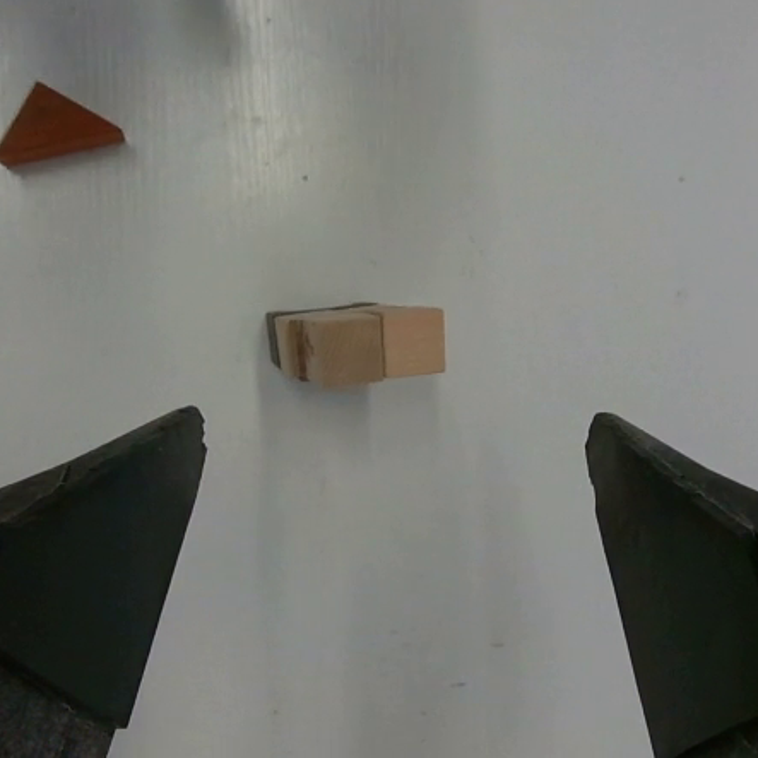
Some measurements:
### In 3D, how far are the fingertips from the reddish-brown wedge seen at 52,125?
1) 26.7 cm
2) 14.2 cm
1

